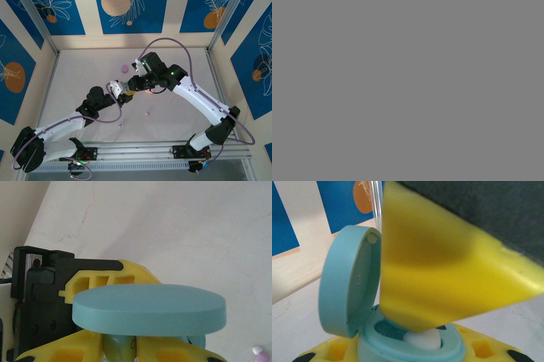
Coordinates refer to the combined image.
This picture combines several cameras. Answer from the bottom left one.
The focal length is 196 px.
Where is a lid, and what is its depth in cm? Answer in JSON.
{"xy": [148, 308], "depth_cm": 6.2}
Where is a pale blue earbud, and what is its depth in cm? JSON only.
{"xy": [119, 349], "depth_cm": 7.9}
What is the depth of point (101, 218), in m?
0.471
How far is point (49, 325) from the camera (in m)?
0.125
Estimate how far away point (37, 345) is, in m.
0.120
